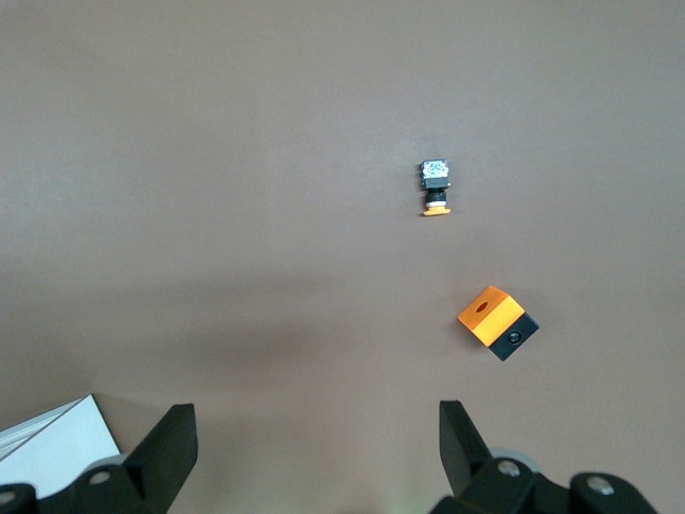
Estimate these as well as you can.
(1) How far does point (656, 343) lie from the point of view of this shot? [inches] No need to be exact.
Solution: 25 in, roughly.
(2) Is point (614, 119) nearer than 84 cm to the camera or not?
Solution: yep
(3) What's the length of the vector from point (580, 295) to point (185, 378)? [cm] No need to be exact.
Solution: 63 cm or so.
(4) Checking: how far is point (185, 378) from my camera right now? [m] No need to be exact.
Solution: 0.65 m, roughly.
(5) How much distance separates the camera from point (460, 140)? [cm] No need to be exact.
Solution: Looks like 61 cm.
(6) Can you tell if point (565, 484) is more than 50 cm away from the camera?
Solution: yep
